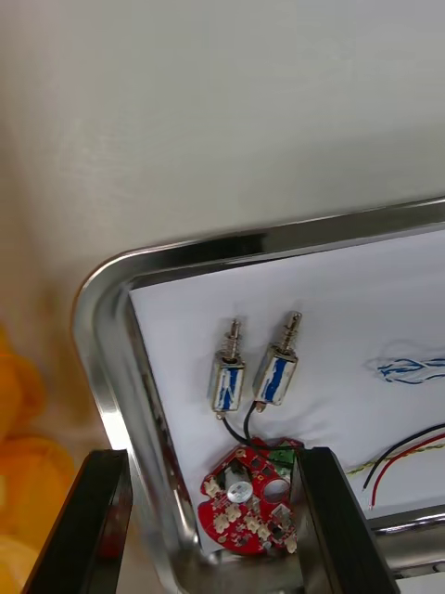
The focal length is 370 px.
Query: camera to pixel (x=427, y=381) distance pls
Tell me briefly.
Result: It's 224 mm away.
Query: What's the camera's distance to pixel (x=427, y=291)? Tell me briefly.
Result: The camera is 202 mm from pixel (x=427, y=291).
Query: Work out how far pixel (x=369, y=165) is from the camera's viewpoint. Tell me briefly.
Result: It's roughly 178 mm from the lens.
Query: i need the depth for pixel (x=380, y=274)
Tell me briefly.
Result: I'd estimate 197 mm.
Query: If you measured straight from pixel (x=380, y=274) to pixel (x=133, y=185) with a ruler, what would you get? Tell me briefly.
Result: My estimate is 137 mm.
Query: Which is more close to camera, pixel (x=26, y=417) or pixel (x=133, y=185)? Tell me briefly.
Result: Closer: pixel (x=133, y=185)
